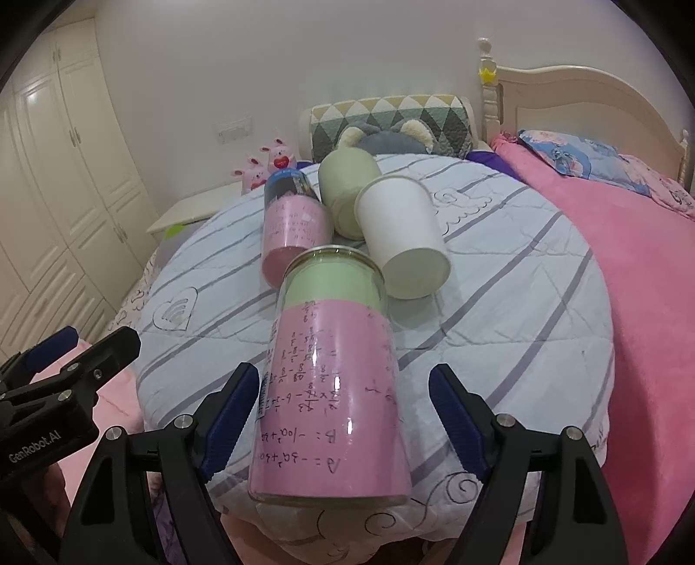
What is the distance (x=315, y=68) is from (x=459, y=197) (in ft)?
3.62

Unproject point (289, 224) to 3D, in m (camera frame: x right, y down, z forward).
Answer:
(-0.041, -0.058, 0.204)

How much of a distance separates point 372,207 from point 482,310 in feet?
0.37

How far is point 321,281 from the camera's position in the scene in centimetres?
13.5

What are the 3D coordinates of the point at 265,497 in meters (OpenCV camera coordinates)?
(-0.026, 0.068, 0.071)

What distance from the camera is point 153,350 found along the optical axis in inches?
8.24

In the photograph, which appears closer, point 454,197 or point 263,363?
point 263,363

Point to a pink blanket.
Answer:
(652,304)

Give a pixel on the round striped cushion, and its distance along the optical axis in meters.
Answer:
[513, 304], 0.168 meters

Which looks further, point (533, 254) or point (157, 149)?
point (157, 149)

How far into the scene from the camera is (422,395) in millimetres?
142

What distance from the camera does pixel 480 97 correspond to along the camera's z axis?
821 millimetres

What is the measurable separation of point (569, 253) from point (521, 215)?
0.261 ft

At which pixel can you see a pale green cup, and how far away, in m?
(345, 191), 0.235 m

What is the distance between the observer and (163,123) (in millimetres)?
1096

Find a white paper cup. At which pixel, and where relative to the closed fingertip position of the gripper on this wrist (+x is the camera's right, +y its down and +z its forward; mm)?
[402,237], offset (39, -76, 41)

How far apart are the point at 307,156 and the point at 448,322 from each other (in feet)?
3.53

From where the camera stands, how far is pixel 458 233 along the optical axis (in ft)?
0.80

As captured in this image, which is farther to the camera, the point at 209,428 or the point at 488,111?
the point at 488,111

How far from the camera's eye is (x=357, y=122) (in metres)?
0.89

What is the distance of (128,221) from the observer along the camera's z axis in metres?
1.37
